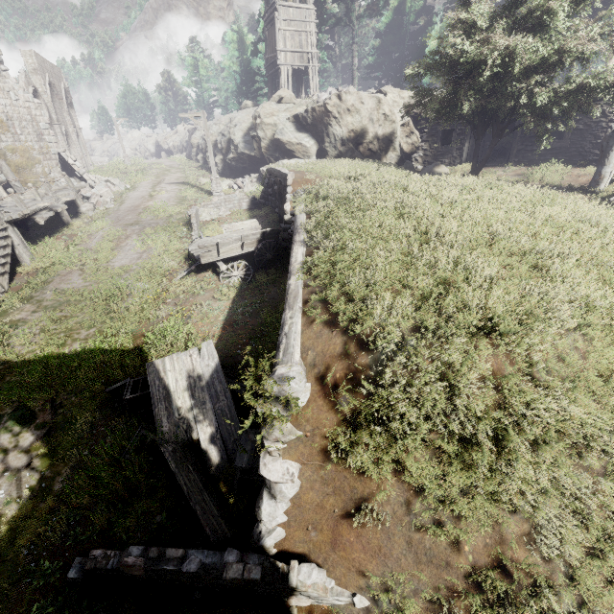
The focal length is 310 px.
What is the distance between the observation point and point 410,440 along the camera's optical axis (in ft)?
10.3

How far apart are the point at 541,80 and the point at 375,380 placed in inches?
544

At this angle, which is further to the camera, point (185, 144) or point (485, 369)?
point (185, 144)

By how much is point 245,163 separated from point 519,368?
24.2 m

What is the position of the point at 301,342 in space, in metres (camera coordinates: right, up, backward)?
(-0.06, -0.42, -3.59)

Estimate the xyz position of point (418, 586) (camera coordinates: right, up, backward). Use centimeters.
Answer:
(126, -316, -347)

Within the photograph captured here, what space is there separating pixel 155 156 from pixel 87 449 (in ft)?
213

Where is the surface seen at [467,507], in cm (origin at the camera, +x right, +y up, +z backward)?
(167, -209, -319)

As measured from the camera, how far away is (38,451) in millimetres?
5664

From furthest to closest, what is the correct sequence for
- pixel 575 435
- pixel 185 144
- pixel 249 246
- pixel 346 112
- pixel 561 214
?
1. pixel 185 144
2. pixel 346 112
3. pixel 249 246
4. pixel 561 214
5. pixel 575 435

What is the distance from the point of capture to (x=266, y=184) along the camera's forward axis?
17016 mm

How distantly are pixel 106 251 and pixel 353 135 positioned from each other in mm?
15218

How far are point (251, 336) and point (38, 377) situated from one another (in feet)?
15.8

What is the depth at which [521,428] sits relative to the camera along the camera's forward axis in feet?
10.1

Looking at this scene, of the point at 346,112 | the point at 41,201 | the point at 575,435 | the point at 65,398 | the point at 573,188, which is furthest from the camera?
the point at 346,112

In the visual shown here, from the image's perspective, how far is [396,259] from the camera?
13.7 ft

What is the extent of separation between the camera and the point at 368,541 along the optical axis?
3.52 metres

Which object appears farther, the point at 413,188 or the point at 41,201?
the point at 41,201

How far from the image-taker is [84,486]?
198 inches

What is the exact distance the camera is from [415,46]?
3225cm

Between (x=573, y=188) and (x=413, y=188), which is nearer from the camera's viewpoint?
(x=413, y=188)

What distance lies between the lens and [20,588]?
4152mm

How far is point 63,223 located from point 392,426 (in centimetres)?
1945
